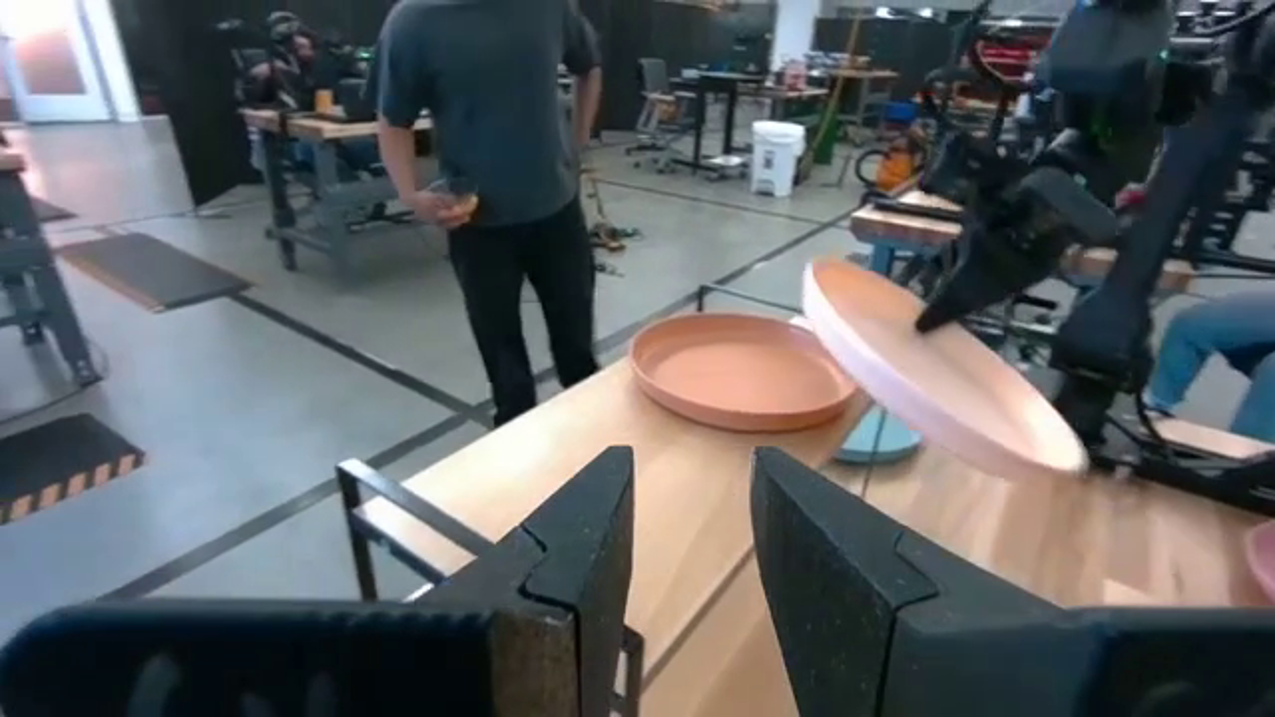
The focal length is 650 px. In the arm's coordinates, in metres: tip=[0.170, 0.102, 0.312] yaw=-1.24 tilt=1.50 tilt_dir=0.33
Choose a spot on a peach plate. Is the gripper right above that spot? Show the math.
Peach plate: at (941, 357)
Where the gripper would land: below the picture
Gap right in the picture ≈ 0.199 m
Gap up in the picture ≈ 0.311 m
Picture right, in the arm's axes = (cos(yaw), sin(yaw)) = (cos(-1.24), sin(-1.24)) = (0.325, -0.946)
Picture up, in the arm's axes = (-sin(yaw), cos(yaw)) = (0.946, 0.325)
Move = gap right × picture right + gap up × picture up = 0.199 × (0.325, -0.946) + 0.311 × (0.946, 0.325) = (0.359, -0.087) m
Goal = tip + move = (0.170, 0.102) + (0.359, -0.087) = (0.529, 0.015) m
Distance to move = √(0.359² + (-0.087)²) = 0.369 m
Lined up (within 0.02 m)? 0.369 ≥ 0.02, so no
